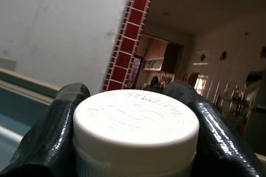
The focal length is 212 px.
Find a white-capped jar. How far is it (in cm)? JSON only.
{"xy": [136, 145], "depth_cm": 5.2}
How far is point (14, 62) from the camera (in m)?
0.888
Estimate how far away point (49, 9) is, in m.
0.884
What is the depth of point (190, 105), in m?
0.073
